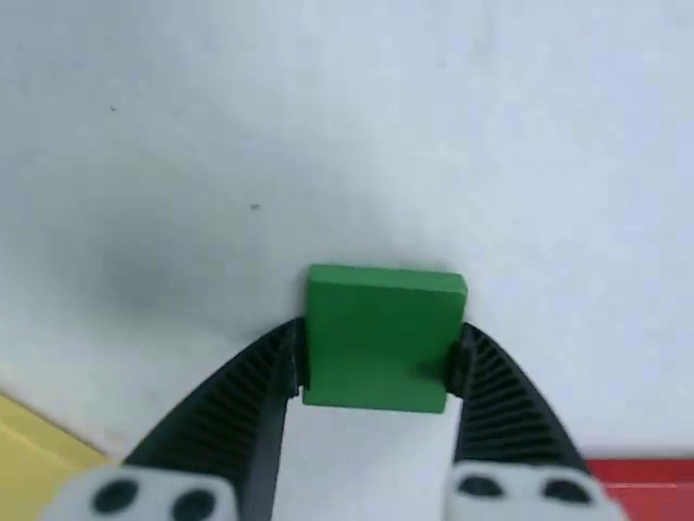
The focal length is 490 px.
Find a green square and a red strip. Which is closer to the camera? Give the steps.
Green square: at (385, 315), depth ≈ 10.9 cm
Red strip: at (641, 488), depth ≈ 13.1 cm
Comparison: 10.9 < 13.1
Closer: green square
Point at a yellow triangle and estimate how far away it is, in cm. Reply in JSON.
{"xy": [27, 461], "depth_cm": 13.2}
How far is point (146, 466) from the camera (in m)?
0.080
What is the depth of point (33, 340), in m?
0.122
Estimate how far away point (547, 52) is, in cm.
9.2
